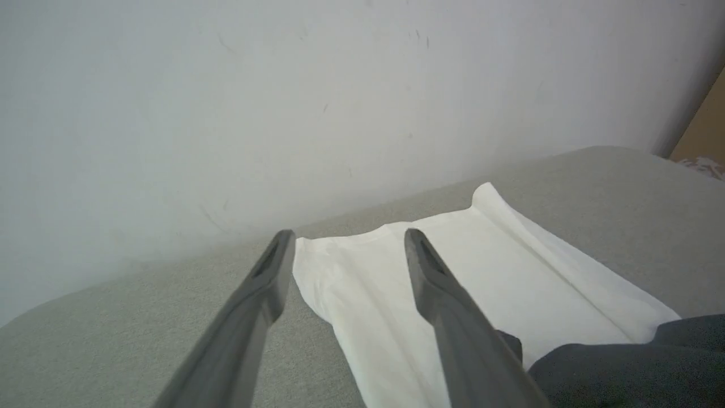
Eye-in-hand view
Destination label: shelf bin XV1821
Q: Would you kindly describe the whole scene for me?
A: A gripper with two grey fingers reaches over a grey surface, where a piece of white cloth is spread out. Something dark and soft-looking is at the lower right, and a brown object is partly visible at the right edge. A pale, slightly marked wall stands behind the surface.
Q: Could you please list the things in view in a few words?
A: White cloth, dark item, grey surface, pale wall, brown object, gripper fingers
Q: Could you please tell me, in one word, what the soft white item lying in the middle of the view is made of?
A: Fabric
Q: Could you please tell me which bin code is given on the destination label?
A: XV1821
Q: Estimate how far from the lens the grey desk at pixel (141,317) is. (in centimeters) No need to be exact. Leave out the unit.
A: 30
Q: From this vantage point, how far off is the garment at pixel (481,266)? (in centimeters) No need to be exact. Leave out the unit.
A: 29
